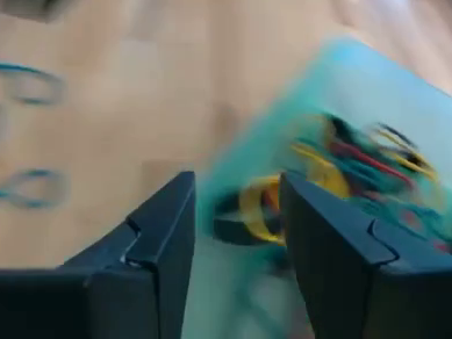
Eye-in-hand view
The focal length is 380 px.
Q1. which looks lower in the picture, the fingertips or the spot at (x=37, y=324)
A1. The spot at (x=37, y=324)

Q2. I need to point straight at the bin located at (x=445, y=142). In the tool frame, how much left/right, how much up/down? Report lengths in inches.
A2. Right: 7.9 inches; down: 3.0 inches

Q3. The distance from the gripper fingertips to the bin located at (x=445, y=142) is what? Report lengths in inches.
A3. About 12.0 inches

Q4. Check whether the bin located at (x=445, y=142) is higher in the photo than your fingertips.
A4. Yes

